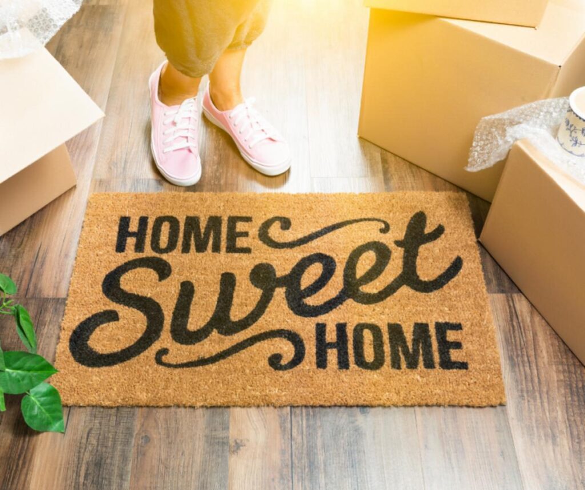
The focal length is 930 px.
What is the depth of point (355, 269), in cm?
162.1
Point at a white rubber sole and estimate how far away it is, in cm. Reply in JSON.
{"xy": [156, 160], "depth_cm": 175.0}
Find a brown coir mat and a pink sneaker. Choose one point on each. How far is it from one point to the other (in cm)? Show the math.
Brown coir mat: at (279, 301), depth: about 158.0 cm
Pink sneaker: at (174, 137), depth: about 174.5 cm
Difference in the image plane: about 36.0 cm
Depth difference = 174.5 - 158.0 = 16.5 cm
Distance = sqrt(difference in the image plane^2 + depth difference^2) = sqrt(36.0^2 + 16.5^2) = 39.6 cm
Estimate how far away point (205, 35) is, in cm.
146.4
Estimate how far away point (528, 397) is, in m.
1.502
